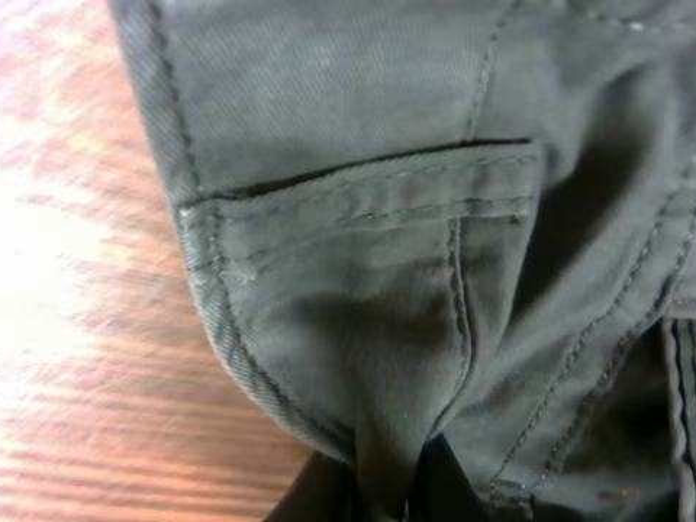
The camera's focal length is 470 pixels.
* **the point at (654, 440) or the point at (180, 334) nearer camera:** The point at (180, 334)
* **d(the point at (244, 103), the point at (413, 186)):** 31 millimetres
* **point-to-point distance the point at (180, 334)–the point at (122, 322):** 10 millimetres
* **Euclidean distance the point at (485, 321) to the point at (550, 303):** 16 millimetres
